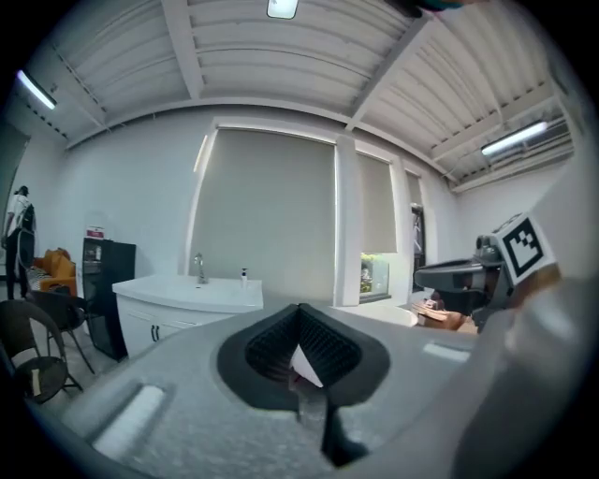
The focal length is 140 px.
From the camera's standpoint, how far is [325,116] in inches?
54.79

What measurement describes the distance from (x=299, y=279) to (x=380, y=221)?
1.31 meters

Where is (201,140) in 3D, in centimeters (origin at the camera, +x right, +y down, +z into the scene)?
(-102.9, -101.0, 115.6)

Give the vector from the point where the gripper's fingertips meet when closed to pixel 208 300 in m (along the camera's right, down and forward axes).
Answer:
(-0.507, 0.306, 0.552)

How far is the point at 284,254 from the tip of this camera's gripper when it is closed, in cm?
130.5

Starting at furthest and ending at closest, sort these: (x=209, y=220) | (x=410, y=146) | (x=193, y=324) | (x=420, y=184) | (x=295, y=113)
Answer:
(x=420, y=184)
(x=410, y=146)
(x=295, y=113)
(x=209, y=220)
(x=193, y=324)

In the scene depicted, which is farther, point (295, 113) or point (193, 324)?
point (295, 113)

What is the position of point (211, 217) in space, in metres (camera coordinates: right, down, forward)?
(-0.864, -0.180, 1.259)

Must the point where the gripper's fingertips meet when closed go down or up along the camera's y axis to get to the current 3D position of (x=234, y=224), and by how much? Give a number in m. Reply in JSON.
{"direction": "up", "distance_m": 0.159}

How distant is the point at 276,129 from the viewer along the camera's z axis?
1.49 meters

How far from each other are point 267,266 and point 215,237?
1.891 feet

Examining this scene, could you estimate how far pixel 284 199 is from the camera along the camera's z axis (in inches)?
57.49

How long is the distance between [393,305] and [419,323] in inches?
19.11

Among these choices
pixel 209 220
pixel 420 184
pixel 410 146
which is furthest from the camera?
pixel 420 184

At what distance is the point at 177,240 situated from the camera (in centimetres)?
102.3

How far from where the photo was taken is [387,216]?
1.79 m

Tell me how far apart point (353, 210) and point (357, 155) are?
95.0 centimetres

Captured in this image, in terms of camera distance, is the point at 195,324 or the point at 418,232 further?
the point at 418,232

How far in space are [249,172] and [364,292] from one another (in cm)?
213.9

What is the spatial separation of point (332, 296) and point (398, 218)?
1444 millimetres

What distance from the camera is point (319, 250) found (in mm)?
1497

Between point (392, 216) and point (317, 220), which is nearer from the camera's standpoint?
point (317, 220)

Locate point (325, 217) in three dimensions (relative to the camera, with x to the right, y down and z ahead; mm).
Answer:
(295, -205, 1556)

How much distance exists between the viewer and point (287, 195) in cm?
147.6

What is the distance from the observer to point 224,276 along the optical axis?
122.8 centimetres

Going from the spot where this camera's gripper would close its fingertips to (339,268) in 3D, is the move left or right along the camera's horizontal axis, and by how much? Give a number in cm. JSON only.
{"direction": "right", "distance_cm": 42.9}

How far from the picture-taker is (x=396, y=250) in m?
1.78
